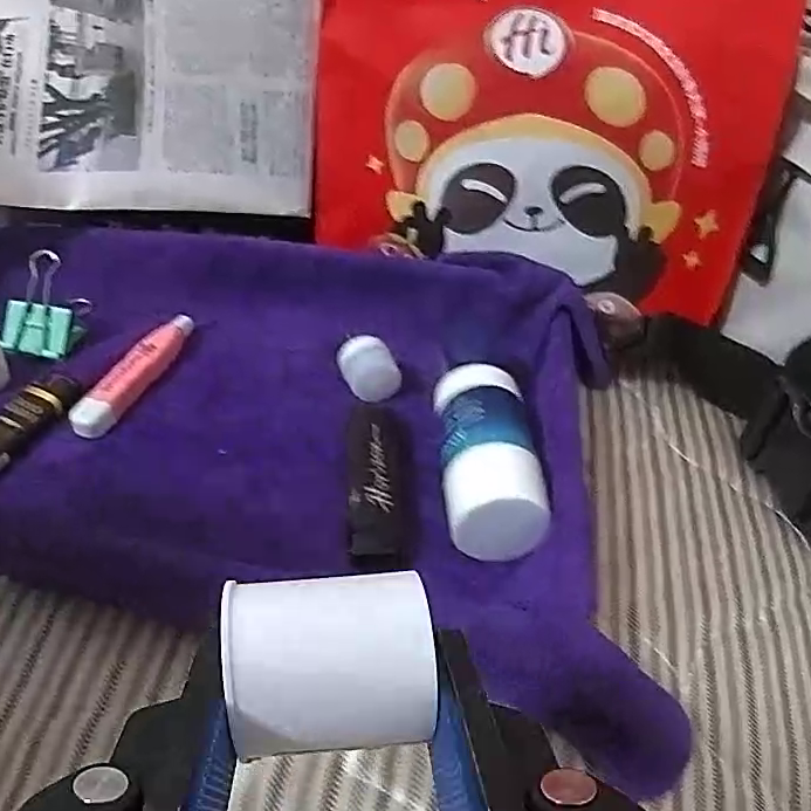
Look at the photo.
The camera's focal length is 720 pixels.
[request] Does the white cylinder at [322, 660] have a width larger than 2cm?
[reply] yes
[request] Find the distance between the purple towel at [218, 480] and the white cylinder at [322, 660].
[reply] around 19.2cm
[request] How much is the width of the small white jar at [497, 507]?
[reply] around 3.5cm
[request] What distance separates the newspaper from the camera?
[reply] around 32.7cm
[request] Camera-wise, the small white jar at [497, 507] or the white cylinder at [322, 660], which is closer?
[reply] the white cylinder
